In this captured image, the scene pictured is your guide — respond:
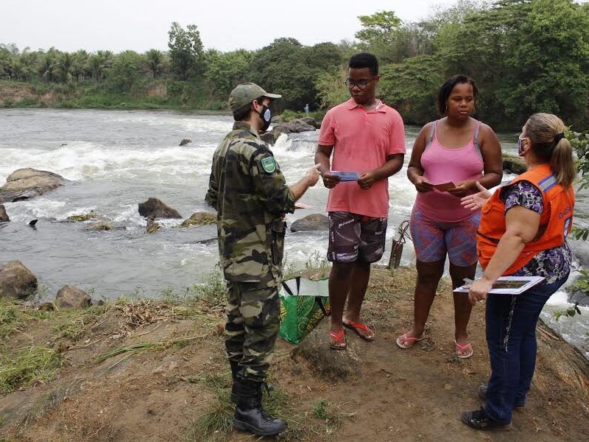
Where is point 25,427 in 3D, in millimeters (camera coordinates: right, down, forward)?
(-1653, 1269, 3052)

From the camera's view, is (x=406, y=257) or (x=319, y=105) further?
(x=319, y=105)

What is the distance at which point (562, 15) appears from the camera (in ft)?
75.9

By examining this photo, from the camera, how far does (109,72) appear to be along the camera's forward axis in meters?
57.6

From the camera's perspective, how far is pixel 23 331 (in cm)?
488

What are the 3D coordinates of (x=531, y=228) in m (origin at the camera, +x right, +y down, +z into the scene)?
(1.11, 0.04, 2.34)

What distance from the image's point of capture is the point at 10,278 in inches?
274

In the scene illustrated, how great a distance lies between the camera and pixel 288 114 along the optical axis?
3462cm

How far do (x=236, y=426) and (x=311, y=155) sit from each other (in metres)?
17.2

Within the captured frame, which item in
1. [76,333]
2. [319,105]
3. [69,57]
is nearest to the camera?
[76,333]

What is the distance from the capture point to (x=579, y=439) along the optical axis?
2738mm

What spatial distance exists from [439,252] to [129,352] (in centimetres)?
244

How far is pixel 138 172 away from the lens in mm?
17409

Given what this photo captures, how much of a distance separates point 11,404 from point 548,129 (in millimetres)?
3784

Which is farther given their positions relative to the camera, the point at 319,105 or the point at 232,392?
the point at 319,105

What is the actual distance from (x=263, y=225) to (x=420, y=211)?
118cm

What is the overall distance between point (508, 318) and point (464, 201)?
0.68 metres

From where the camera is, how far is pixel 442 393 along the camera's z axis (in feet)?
10.1

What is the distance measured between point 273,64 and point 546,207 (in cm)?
4267

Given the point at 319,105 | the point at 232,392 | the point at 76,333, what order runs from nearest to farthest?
1. the point at 232,392
2. the point at 76,333
3. the point at 319,105

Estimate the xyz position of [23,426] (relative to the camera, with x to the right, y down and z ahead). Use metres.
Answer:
(-1.67, 1.27, 3.07)

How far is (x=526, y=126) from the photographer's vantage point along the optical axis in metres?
2.51

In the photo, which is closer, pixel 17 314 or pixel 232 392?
pixel 232 392
